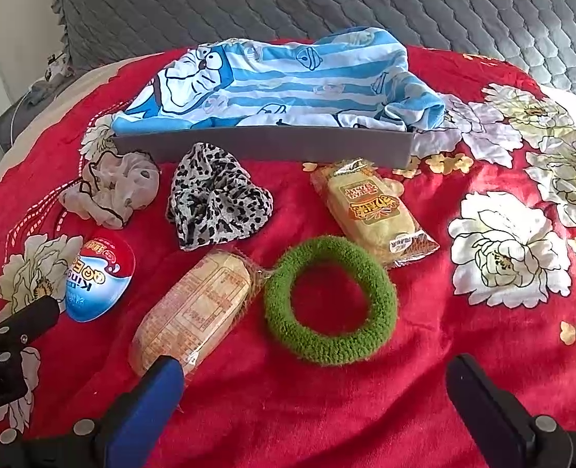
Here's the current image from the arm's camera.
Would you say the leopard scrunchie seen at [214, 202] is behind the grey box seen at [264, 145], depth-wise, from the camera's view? no
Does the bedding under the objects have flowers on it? Yes, large pale flowers.
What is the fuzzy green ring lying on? The green ring is lying on the red cloth.
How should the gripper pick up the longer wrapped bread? Close gently across its narrow sides so the soft bread isn't crushed.
